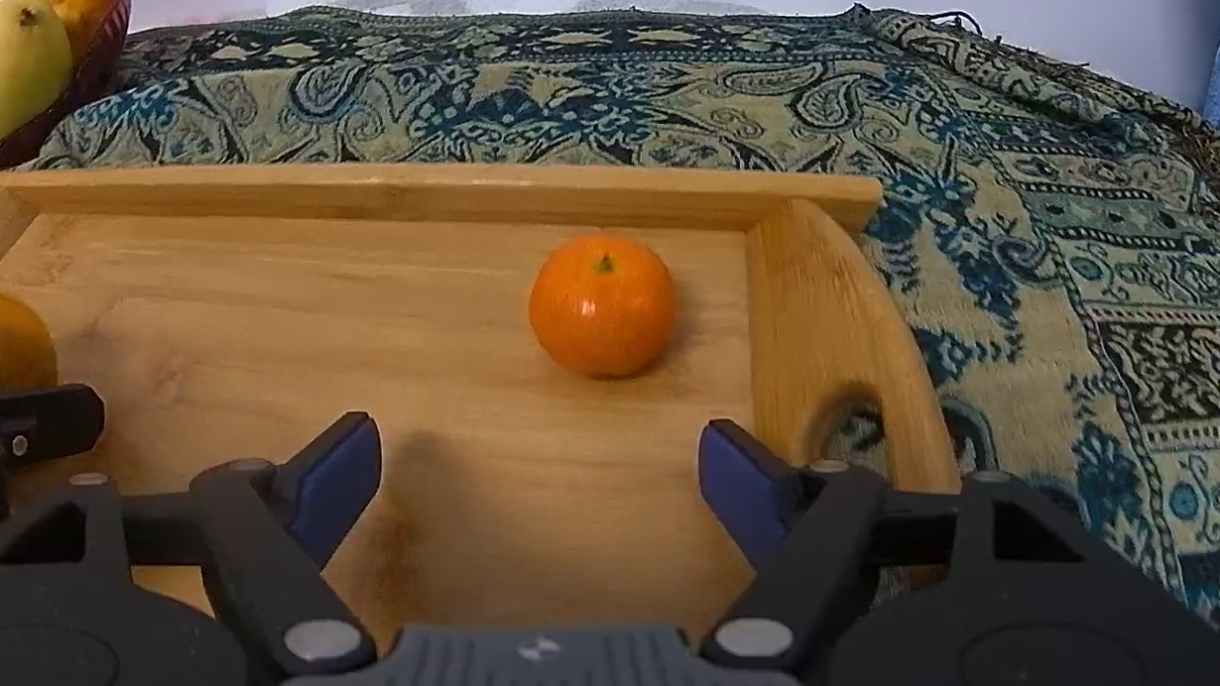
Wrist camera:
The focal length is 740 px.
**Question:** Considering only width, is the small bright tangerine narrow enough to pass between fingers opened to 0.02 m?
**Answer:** no

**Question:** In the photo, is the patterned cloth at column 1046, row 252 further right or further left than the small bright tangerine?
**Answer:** right

